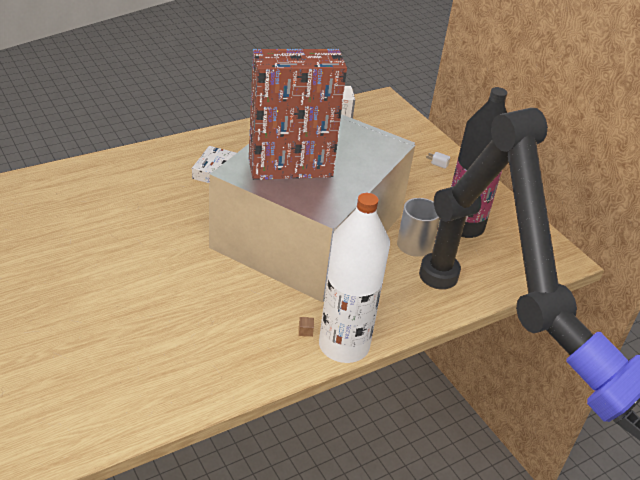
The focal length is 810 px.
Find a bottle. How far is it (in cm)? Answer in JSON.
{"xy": [354, 283], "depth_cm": 123.8}
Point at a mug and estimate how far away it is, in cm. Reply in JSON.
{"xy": [417, 230], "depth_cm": 153.8}
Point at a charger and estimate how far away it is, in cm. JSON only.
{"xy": [439, 159], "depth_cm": 180.6}
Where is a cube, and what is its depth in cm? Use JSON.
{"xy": [306, 326], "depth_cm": 137.7}
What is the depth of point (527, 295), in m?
1.141
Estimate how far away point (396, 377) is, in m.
2.510
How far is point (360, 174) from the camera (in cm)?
147.4
